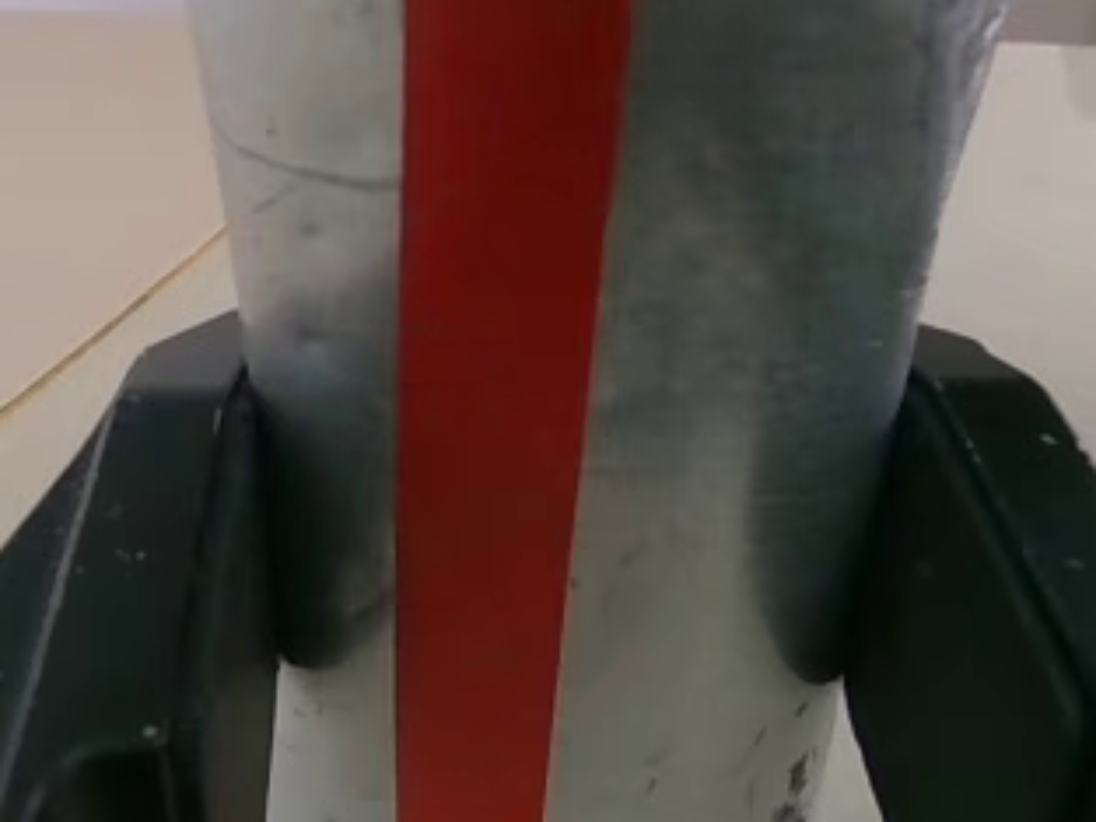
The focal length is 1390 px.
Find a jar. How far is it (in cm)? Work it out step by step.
Pixel: (583, 442)
Edge pixels: (234, 251), (953, 164)
Apparent span = √((953 - 234)² + (251 - 164)²) = 724 px
Actual span ≈ 3.7 cm
Depth = focal length · actual span / apparent span = 1390 · 3.7 / 724 = 7.1 cm
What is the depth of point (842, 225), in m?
0.065
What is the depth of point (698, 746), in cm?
8.1
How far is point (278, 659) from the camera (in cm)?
8.7
